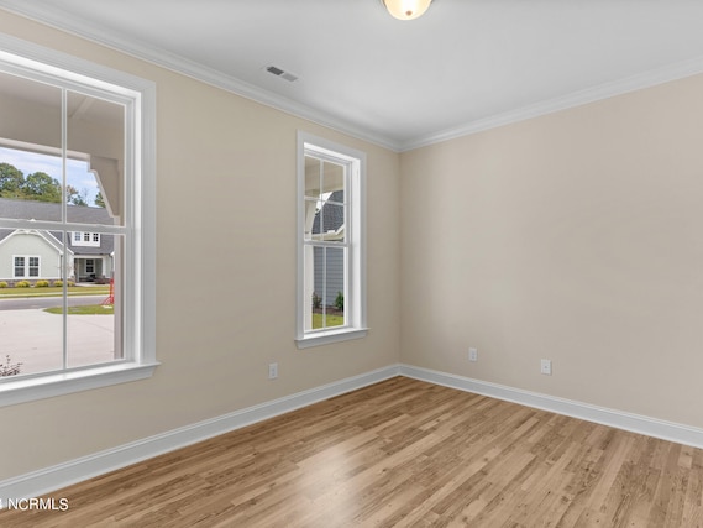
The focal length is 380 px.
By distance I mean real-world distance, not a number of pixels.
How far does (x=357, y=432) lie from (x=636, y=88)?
346 centimetres

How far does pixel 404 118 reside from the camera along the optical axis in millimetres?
3824

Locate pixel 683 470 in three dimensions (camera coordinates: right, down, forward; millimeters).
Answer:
(2090, 1297, 2392)

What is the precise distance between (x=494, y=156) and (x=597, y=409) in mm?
2439

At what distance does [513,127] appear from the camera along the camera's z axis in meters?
3.66

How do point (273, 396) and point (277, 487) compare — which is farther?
point (273, 396)

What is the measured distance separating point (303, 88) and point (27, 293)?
2395 mm

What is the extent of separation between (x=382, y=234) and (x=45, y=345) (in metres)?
3.17

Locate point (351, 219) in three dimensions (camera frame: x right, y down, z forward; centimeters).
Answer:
(0, -49, 422)

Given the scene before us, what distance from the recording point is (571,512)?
2000 mm

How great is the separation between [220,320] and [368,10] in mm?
2328

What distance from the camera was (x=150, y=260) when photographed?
2591 millimetres

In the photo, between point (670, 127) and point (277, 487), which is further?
point (670, 127)

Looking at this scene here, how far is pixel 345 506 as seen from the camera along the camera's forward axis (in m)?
2.05

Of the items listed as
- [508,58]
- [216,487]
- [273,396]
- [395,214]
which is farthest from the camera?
[395,214]

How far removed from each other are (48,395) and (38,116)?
1.64m

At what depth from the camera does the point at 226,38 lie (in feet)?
8.23

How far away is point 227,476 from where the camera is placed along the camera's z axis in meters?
2.33

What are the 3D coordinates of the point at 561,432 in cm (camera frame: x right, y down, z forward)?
(163, 130, 296)

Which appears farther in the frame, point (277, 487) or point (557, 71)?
point (557, 71)

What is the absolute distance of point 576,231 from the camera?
3285 millimetres

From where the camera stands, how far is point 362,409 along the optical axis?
135 inches

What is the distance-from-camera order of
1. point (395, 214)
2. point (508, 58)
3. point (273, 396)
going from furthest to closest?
point (395, 214), point (273, 396), point (508, 58)
